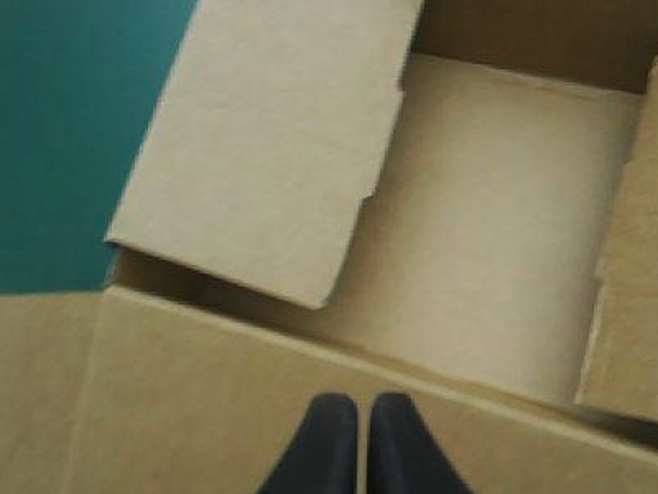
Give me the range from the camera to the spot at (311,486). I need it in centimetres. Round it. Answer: about 9 centimetres
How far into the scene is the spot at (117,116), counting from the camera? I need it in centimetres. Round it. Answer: about 49 centimetres
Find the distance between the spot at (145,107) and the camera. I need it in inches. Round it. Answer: about 19 inches
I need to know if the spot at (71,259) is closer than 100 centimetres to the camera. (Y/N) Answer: Y
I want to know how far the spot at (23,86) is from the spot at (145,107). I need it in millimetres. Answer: about 84 millimetres
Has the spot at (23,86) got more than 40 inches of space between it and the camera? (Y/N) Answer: N
